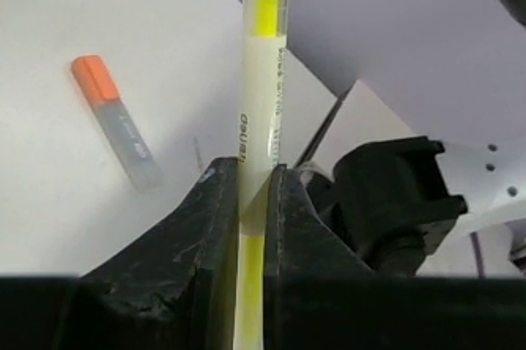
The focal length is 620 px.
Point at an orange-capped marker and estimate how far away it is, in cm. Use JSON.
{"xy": [96, 82], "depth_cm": 46.8}
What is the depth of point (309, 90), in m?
0.681
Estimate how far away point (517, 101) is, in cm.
69.6
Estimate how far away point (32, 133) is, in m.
0.426
